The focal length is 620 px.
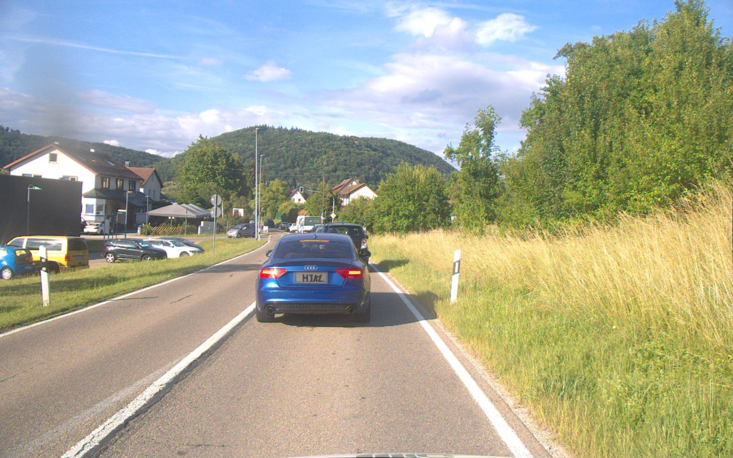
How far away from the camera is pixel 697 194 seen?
43.1 feet

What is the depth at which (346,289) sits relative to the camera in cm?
895

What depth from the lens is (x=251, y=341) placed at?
819 centimetres

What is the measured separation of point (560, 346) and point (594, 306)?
7.13 feet

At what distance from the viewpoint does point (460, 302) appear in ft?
35.9

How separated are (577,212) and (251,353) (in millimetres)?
13807

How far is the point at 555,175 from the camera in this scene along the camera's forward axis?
19.0 metres

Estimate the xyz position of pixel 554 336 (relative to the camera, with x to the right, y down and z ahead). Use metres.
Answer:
(2.19, 1.28, 7.41)

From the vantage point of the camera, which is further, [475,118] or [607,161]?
[475,118]

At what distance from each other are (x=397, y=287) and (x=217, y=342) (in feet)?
25.7

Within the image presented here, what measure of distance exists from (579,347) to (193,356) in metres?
4.31

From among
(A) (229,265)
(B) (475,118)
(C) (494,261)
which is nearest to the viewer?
(C) (494,261)

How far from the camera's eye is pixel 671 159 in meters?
12.6

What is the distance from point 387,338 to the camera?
27.8 feet

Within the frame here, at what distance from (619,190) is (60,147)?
77163 millimetres

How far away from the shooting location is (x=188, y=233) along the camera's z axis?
3001 inches

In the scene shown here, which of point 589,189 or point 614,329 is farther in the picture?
point 589,189

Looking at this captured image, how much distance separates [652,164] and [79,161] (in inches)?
3006

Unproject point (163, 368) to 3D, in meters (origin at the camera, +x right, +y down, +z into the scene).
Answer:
(-2.25, 1.47, 6.64)

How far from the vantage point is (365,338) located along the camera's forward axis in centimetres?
846

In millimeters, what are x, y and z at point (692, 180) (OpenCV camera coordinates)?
(6822, -909, 13138)

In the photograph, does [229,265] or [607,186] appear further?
[229,265]

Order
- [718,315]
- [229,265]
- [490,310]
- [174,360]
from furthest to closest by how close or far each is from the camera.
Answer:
[229,265]
[490,310]
[174,360]
[718,315]
